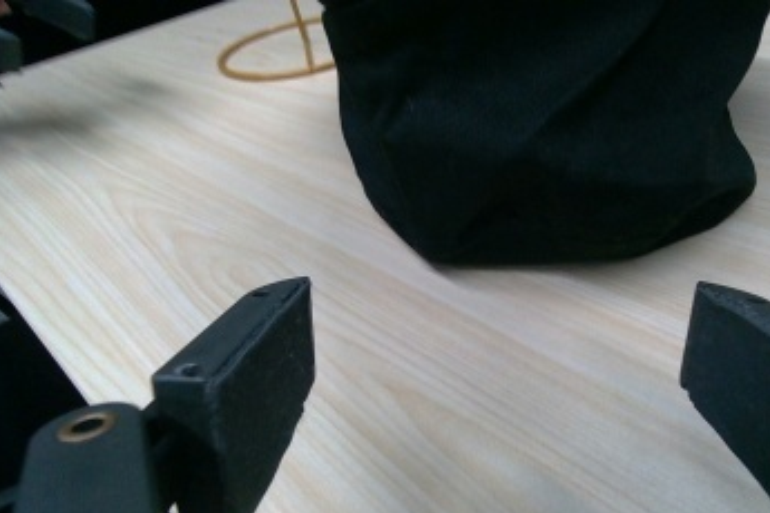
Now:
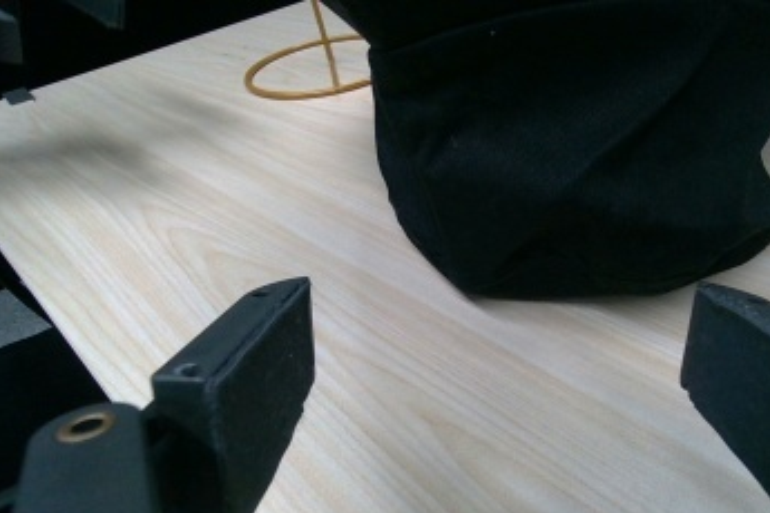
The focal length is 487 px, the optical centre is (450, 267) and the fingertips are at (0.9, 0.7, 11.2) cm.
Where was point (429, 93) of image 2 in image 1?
[383, 55]
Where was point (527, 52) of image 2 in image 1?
[479, 7]
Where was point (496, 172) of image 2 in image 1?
[453, 133]
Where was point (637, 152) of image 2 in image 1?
[594, 109]
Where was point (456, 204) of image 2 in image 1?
[415, 168]
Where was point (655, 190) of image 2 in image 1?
[614, 148]
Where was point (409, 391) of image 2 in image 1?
[372, 360]
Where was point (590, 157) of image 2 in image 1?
[545, 114]
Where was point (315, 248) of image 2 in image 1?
[284, 225]
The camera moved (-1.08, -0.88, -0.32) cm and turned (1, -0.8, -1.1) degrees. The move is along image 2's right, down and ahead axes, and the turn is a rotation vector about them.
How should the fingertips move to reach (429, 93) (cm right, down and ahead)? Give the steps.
In image 1: (383, 55)
Lens distortion: small
Corrected for the turn = (383, 55) rotated by (-1, 0.8, 1.1) degrees = (394, 64)
Shift in x = 394 - 429 = -35 px
Pixels from centre = 394 - 450 = -56 px
Depth = (focal length × move right - pixels from centre × move ahead) / shift = (487 × (-1.08) - (-56) × (-0.32)) / (-35) = (-525.96 - 17.92) / (-35) = -543.88 / (-35) = 15.5 cm
Right of the camera = (x - centre x) × depth / focal length = (429 - 450) × 15.5 / 487 = -0.7 cm
Down from the camera = (y - centre y) × depth / focal length = (93 - 267) × 15.5 / 487 = -5.5 cm
Offset = (right, down, depth) - fingertips = (-0.7, -5.5, 15.5) - (0.9, 0.7, 11.2) = (-1.6, -6.2, 4.3) cm
Is that point where the fingertips would close? no
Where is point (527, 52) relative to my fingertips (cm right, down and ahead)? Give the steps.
In image 1: (479, 7)
Lens distortion: small
Corrected for the turn = (479, 7) rotated by (-1, 0.8, 1.1) degrees = (490, 18)
Shift in x = 490 - 527 = -37 px
Pixels from centre = 490 - 450 = 40 px
Depth = (focal length × move right - pixels from centre × move ahead) / shift = (487 × (-1.08) - 40 × (-0.32)) / (-37) = (-525.96 - (-12.8)) / (-37) = -513.16 / (-37) = 13.9 cm
Right of the camera = (x - centre x) × depth / focal length = (527 - 450) × 13.9 / 487 = 2.2 cm
Down from the camera = (y - centre y) × depth / focal length = (52 - 267) × 13.9 / 487 = -6.1 cm
Offset = (right, down, depth) - fingertips = (2.2, -6.1, 13.9) - (0.9, 0.7, 11.2) = (1.3, -6.8, 2.7) cm
Is that point where the fingertips would close? no
